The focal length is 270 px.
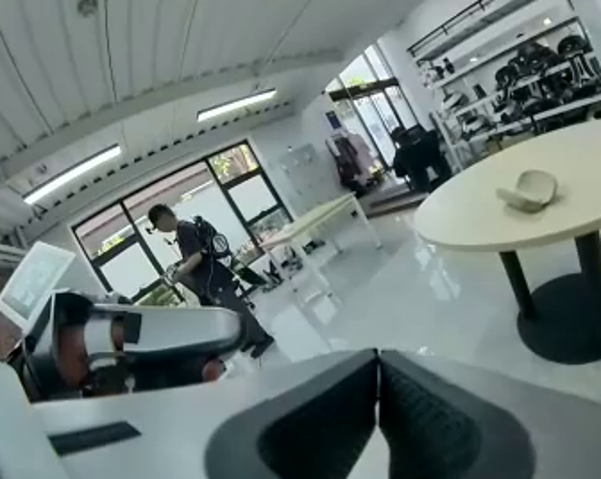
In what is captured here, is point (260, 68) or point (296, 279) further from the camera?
point (296, 279)

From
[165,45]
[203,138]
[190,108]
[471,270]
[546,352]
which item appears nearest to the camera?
[546,352]

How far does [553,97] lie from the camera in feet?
5.529

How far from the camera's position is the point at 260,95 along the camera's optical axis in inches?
138.92

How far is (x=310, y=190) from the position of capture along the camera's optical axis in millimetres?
5266

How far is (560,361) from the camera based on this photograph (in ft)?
2.250

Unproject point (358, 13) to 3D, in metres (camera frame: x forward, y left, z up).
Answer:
(2.914, -0.595, 3.075)

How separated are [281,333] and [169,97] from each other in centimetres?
279.4

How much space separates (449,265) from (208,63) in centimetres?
330.0

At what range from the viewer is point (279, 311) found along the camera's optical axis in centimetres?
332.8

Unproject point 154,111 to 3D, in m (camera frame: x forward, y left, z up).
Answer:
(2.971, 1.776, 1.429)

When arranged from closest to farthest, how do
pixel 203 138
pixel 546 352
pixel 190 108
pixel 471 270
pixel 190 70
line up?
pixel 546 352
pixel 471 270
pixel 190 70
pixel 190 108
pixel 203 138

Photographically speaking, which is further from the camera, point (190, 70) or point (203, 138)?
point (203, 138)

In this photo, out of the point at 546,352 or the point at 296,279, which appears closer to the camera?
the point at 546,352

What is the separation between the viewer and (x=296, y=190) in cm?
514.5

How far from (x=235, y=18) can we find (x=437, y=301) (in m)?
3.078

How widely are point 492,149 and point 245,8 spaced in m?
3.014

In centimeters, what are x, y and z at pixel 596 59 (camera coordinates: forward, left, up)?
(118.1, -262.0, 171.3)

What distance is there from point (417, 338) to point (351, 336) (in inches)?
23.06

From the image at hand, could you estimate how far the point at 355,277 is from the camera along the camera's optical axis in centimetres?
284.3

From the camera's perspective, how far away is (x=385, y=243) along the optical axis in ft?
10.387

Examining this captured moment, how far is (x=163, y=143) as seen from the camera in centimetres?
430.2

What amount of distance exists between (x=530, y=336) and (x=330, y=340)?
1451 millimetres
